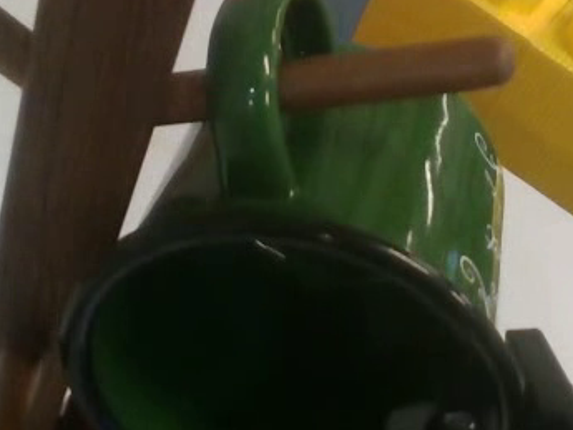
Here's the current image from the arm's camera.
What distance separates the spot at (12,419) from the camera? Estimated at 19cm.
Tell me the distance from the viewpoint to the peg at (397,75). The peg at (397,75) sits about 16cm away.
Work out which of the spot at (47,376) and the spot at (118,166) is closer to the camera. The spot at (118,166) is closest.
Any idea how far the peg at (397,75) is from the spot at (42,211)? It's about 7cm.
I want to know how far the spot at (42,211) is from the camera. Roughly 18cm.
